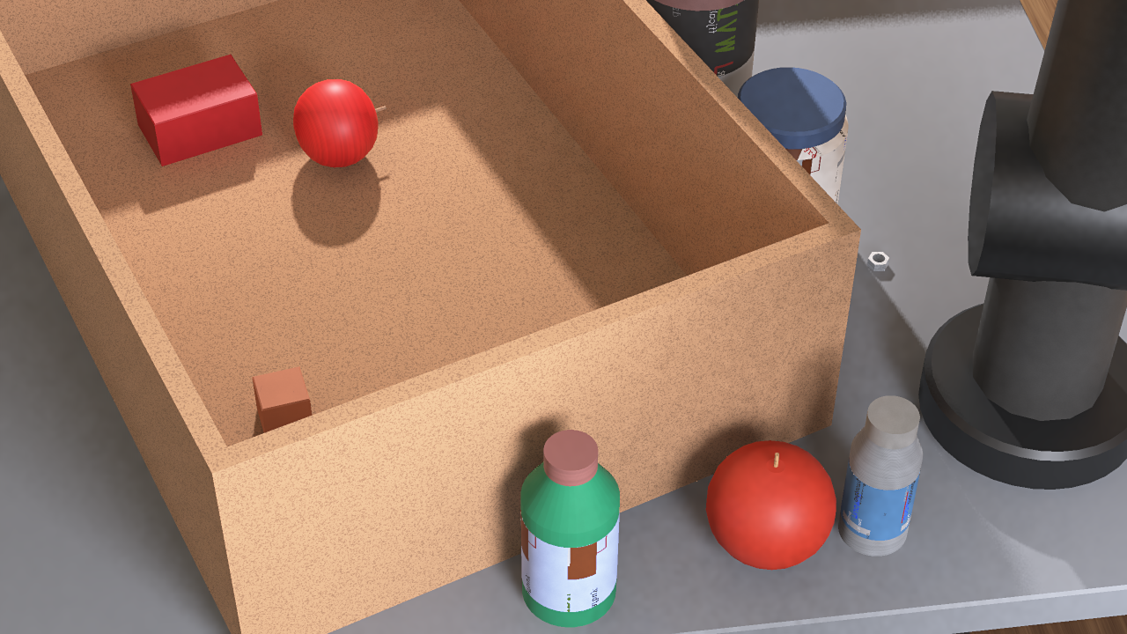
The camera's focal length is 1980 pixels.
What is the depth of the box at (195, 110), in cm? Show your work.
True size ~ 8.9 cm
Opposite edges: (139, 127), (256, 92)
Size in the image = sqrt((256 - 139)**2 + (127 - 92)**2) = 122 px
Depth = focal length * true size / size in the image = 1980 * 8.9 / 122 = 144.4 cm
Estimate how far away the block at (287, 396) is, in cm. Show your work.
True size ~ 3.2 cm
Opposite edges: (257, 405), (306, 391)
Size in the image = sqrt((306 - 257)**2 + (405 - 391)**2) = 51 px
Depth = focal length * true size / size in the image = 1980 * 3.2 / 51 = 124.2 cm
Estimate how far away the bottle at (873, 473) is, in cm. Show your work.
True size ~ 4.1 cm
Opposite edges: (847, 469), (917, 482)
Size in the image = sqrt((917 - 847)**2 + (482 - 469)**2) = 71 px
Depth = focal length * true size / size in the image = 1980 * 4.1 / 71 = 114.3 cm
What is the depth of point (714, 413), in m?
1.199
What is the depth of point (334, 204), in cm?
141.3
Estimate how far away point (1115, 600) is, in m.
1.188
